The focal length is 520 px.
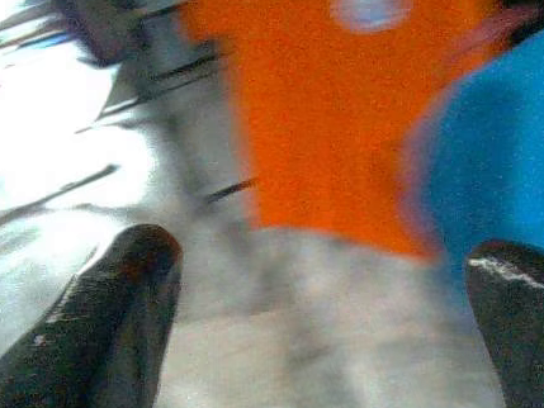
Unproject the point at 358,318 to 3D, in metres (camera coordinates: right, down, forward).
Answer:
(0.158, 0.210, 0.926)

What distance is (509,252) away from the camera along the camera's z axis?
8.7 cm

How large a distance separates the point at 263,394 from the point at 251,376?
0.041m

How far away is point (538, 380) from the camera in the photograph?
0.240 ft

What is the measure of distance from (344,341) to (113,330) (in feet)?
2.878

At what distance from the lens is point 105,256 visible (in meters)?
0.088

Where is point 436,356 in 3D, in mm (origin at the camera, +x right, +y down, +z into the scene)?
(278, 258, 843)

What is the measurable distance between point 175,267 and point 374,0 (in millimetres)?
694

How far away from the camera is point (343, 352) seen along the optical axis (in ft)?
2.911

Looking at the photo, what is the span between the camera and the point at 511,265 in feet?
0.272

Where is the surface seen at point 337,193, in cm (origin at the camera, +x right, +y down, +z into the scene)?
(11.4, -1.8, 88.6)

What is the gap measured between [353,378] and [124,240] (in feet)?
2.704

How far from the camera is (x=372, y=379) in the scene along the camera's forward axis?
84.1cm

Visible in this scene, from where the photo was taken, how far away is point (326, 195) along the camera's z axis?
89.7cm

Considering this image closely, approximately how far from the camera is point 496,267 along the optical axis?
8.8 cm

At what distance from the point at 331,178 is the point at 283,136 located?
0.107m

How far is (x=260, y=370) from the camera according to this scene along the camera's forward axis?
0.905 metres
